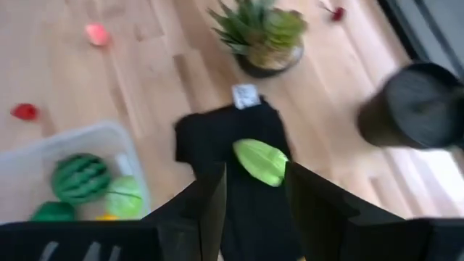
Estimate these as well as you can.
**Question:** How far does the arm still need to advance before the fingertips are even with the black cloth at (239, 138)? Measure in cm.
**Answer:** 21.6 centimeters.

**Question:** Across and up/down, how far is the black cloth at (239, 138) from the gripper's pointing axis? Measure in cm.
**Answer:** 0.7 centimeters left, 7.3 centimeters down.

